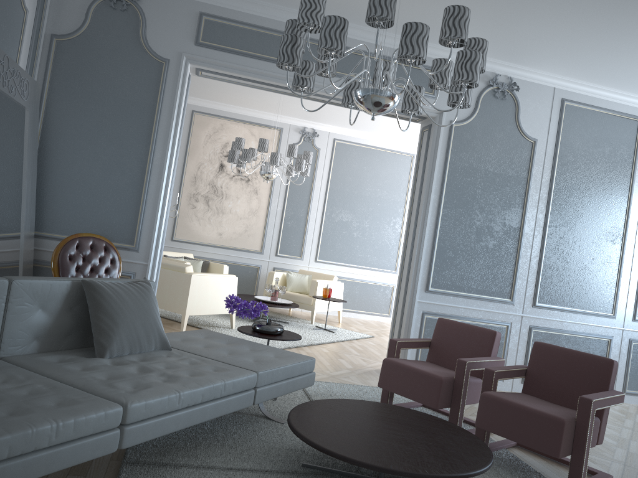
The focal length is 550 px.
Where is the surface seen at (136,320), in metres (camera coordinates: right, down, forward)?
(-0.83, 0.42, 2.52)

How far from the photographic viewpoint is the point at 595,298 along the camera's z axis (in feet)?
16.1

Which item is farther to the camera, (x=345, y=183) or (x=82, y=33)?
(x=345, y=183)

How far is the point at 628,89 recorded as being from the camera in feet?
15.8

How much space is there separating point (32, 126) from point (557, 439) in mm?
3620

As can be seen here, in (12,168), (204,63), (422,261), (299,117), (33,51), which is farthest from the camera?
(299,117)

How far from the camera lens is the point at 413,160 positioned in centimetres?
839

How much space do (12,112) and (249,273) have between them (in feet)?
15.8

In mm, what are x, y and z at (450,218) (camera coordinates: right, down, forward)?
(1092, -88, 4598)

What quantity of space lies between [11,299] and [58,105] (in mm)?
2203

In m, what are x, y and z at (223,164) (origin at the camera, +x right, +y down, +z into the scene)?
(-1.35, -0.91, 7.78)

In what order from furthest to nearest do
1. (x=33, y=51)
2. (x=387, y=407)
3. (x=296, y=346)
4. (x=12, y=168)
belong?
(x=296, y=346) > (x=33, y=51) > (x=12, y=168) > (x=387, y=407)

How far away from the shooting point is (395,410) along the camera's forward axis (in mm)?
2727

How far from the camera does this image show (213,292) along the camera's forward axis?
5372 mm

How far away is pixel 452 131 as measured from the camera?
180 inches

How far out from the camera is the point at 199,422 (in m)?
2.18

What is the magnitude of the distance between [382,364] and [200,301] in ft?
7.77

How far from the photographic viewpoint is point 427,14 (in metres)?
3.96

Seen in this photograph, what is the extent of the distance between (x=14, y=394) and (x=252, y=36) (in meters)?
3.21

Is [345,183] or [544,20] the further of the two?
[345,183]

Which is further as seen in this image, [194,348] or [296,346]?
[296,346]

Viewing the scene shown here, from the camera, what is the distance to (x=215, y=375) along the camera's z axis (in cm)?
236

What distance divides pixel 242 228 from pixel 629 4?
5.53m
